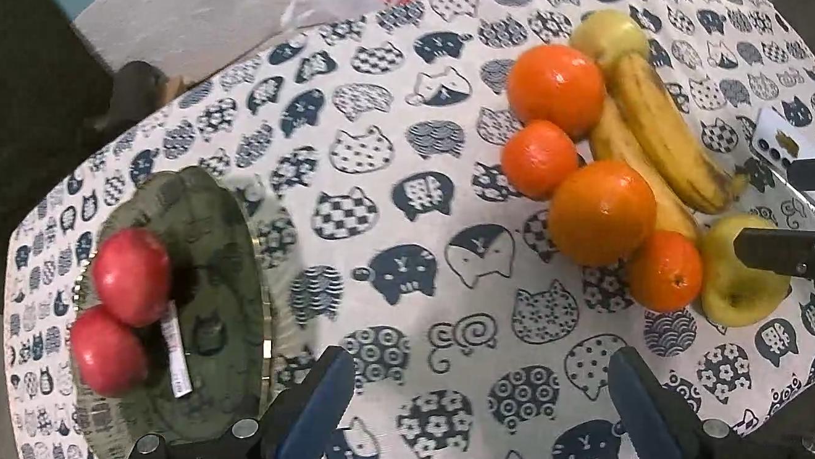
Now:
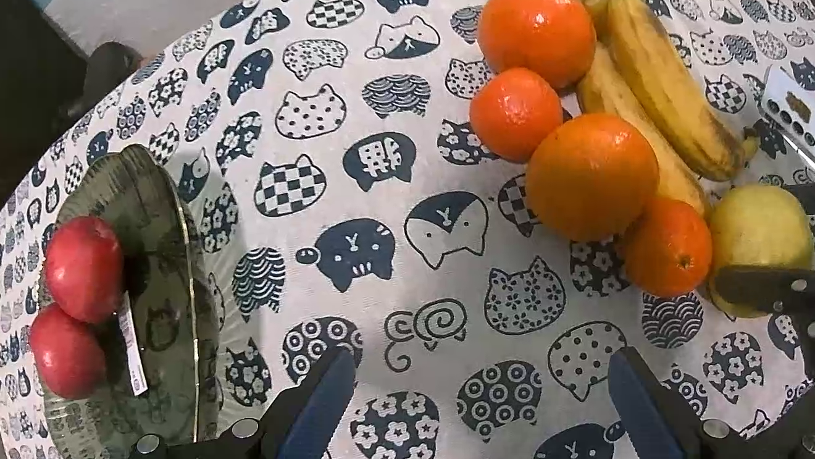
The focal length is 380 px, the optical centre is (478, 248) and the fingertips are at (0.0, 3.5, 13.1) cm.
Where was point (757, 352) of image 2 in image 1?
[745, 360]
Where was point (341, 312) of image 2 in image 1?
[391, 322]
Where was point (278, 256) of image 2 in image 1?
[336, 273]
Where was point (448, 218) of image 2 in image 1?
[481, 246]
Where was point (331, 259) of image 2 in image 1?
[382, 277]
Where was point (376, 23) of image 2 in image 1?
[415, 72]
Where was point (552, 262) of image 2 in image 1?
[568, 284]
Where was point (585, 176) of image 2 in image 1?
[596, 211]
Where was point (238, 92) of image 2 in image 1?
[291, 127]
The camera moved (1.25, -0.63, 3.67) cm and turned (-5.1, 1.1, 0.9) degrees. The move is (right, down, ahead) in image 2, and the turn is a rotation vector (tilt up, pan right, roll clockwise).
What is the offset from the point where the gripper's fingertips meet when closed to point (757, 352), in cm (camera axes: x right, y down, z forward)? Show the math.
Same point in image 1: (745, 360)
Lens distortion: too large to triangulate
Depth by eye ~ 16.7 cm
Right of the camera ~ 15.8 cm
Down from the camera ~ 5.9 cm
Offset = (right, down, depth) - fingertips = (15.8, 5.9, 16.7) - (0.0, 3.5, 13.1) = (15.8, 2.4, 3.6) cm
Between the fingers? no
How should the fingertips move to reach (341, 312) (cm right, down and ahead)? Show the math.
Same point in image 1: (391, 322)
Lens distortion: too large to triangulate
Depth by eye ~ 16.7 cm
Right of the camera ~ -6.4 cm
Down from the camera ~ 3.0 cm
Offset = (right, down, depth) - fingertips = (-6.4, 3.0, 16.7) - (0.0, 3.5, 13.1) = (-6.4, -0.5, 3.6) cm
Between the fingers? no
